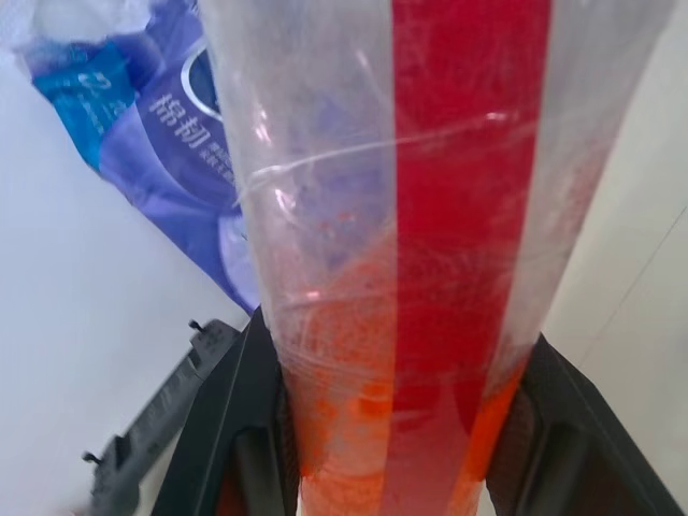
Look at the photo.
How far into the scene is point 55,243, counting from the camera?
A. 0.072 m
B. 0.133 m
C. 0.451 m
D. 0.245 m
C.
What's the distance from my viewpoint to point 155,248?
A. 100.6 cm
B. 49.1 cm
B.
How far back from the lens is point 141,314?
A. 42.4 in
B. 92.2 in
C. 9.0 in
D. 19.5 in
D.
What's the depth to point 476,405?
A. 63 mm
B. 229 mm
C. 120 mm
A.
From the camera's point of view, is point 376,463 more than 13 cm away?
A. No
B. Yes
A.
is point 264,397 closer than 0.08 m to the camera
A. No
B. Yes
B.
